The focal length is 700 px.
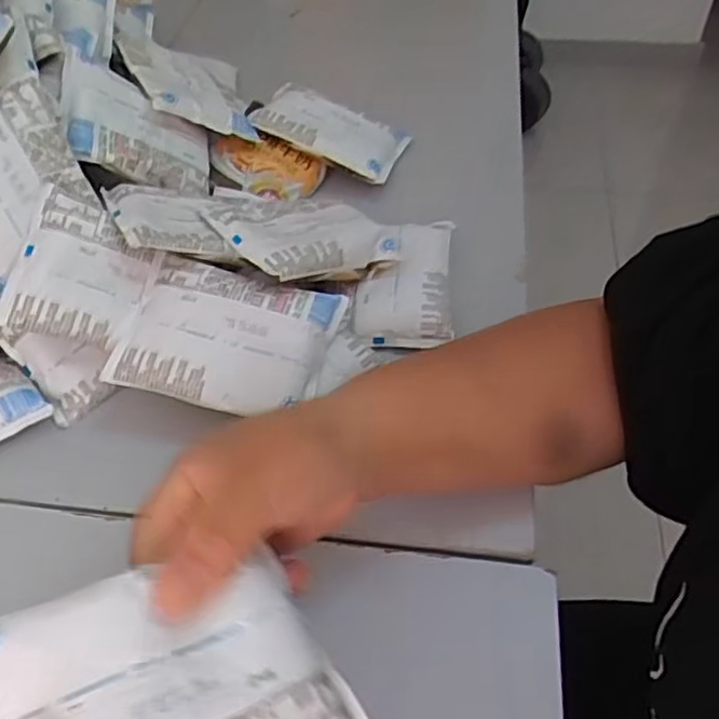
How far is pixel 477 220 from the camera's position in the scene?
111.4cm

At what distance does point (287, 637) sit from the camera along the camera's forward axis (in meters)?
0.268

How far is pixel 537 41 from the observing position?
186.3 cm

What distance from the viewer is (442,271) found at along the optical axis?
1.672 ft

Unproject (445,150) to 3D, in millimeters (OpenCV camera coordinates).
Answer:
(123, -299, 1003)

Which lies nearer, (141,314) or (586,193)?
(141,314)

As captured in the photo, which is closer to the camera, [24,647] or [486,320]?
[24,647]

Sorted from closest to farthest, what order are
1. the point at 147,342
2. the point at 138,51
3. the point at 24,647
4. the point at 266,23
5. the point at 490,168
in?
the point at 24,647 → the point at 147,342 → the point at 138,51 → the point at 266,23 → the point at 490,168

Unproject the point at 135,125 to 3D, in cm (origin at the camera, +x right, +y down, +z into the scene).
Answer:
(-16.6, -17.4, 52.2)

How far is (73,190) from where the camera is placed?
18.13 inches

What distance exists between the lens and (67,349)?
0.460 metres

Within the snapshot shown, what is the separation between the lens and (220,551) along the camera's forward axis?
263 millimetres

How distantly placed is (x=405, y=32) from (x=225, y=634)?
3.053 feet

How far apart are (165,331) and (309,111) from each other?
0.273 metres

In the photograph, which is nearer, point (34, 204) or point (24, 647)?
point (24, 647)

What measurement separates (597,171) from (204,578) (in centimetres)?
187.7

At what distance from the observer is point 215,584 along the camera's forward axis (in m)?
0.262

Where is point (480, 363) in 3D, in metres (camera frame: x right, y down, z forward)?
(0.065, 0.002, 0.374)

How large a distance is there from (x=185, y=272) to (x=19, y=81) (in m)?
0.166

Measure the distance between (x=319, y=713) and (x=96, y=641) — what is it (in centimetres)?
8.2

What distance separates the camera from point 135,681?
0.235 m

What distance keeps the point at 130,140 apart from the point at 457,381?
0.317m

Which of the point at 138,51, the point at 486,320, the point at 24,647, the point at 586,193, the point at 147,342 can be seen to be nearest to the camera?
the point at 24,647
